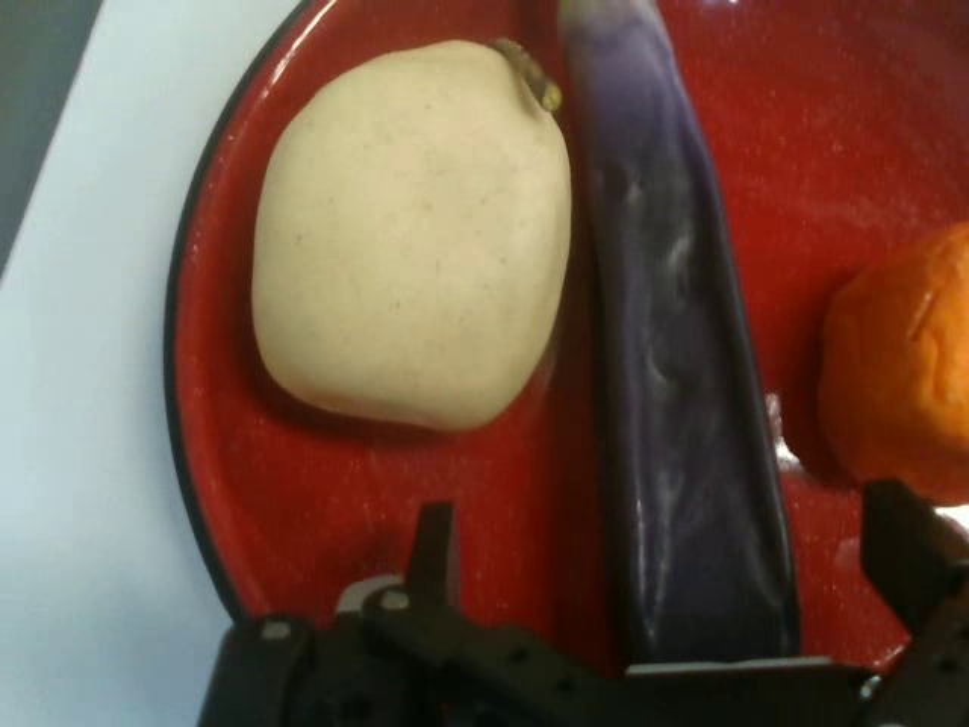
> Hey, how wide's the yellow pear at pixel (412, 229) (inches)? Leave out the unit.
2.5
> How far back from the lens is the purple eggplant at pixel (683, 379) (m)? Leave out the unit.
0.196
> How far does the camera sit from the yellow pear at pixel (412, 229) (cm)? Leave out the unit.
17.4
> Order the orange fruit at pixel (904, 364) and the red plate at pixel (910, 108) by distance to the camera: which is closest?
orange fruit
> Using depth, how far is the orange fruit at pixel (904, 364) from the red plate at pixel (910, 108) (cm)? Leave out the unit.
9.0
